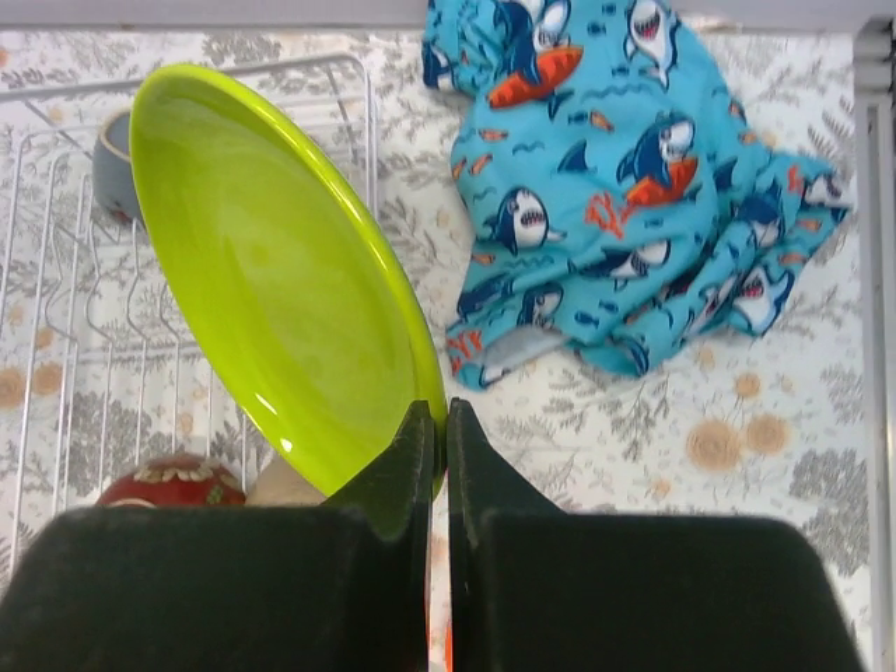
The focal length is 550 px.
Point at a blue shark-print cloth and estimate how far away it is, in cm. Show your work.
Pixel: (641, 224)
Edges: (461, 194), (826, 164)
Apparent size = √((826 − 461)² + (194 − 164)²) = 366 px
Physical size ≈ 27.9 cm
Depth = focal length × physical size ÷ apparent size = 550 × 27.9 ÷ 366 = 41.9 cm
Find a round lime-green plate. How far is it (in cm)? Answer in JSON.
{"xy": [290, 287], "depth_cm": 19.5}
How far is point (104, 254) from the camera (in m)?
0.508
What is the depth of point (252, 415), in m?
0.229
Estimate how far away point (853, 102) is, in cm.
45.9
